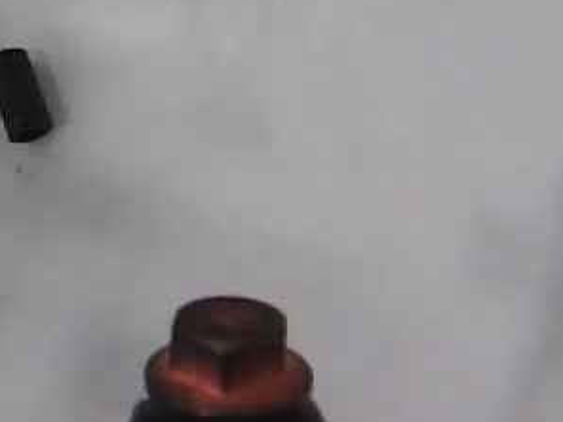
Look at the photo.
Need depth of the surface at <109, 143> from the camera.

358 mm

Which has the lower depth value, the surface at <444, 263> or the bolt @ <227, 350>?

the bolt @ <227, 350>

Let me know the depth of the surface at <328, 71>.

357 mm

